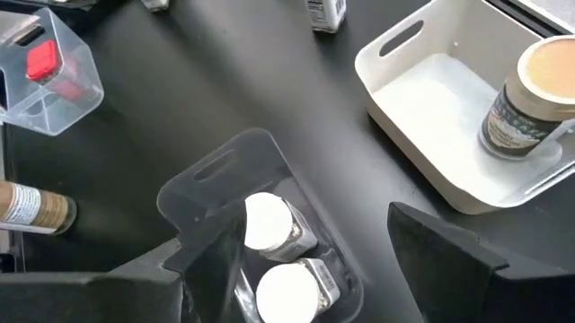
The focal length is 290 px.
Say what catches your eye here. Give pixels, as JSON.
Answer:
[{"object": "clear tray", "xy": [216, 179]}]

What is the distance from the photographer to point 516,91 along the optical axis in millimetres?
220

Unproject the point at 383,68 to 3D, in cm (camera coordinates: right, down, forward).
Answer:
(10.5, -10.7, 32.8)

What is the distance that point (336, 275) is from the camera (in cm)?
30.5

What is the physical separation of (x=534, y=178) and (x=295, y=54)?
325 mm

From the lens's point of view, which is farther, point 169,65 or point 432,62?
point 169,65

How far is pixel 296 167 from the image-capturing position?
0.36 m

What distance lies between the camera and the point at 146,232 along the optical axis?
1.270 feet

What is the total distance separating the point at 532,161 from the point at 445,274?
29.2cm

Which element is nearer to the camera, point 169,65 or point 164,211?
point 164,211

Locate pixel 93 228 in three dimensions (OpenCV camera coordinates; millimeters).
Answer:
(-285, 96, 414)

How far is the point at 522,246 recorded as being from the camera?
271 millimetres

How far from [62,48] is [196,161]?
30.9 centimetres

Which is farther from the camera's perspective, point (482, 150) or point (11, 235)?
point (11, 235)

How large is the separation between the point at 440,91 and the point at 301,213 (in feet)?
0.71

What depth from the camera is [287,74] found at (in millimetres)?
416

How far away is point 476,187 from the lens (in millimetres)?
295

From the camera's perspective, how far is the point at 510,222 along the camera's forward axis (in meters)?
0.28
